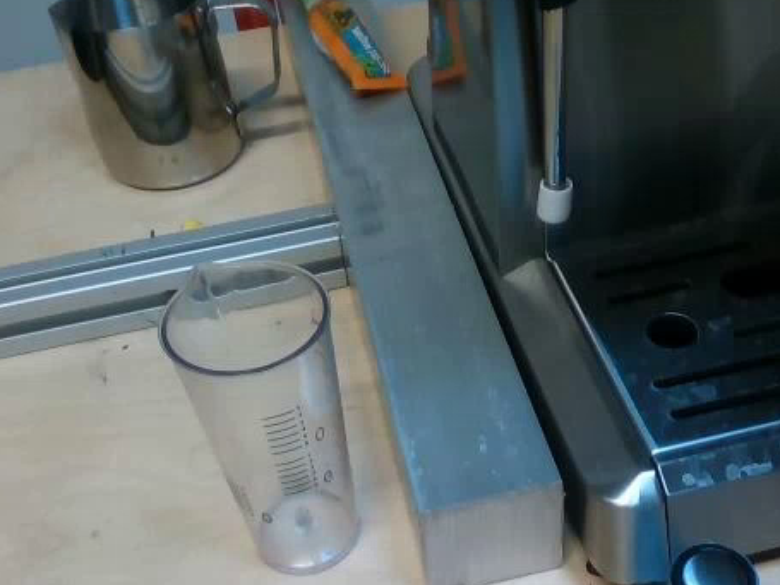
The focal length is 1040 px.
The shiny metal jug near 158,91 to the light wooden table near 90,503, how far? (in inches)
About 9.0 in, straight-line.
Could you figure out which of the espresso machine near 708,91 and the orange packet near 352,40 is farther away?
the orange packet
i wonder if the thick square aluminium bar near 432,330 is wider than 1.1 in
Yes
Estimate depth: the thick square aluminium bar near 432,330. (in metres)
I'd estimate 0.407 m.
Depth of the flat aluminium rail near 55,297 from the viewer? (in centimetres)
I'd estimate 47.8 cm.
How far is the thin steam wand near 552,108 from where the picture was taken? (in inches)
14.6 in, roughly.
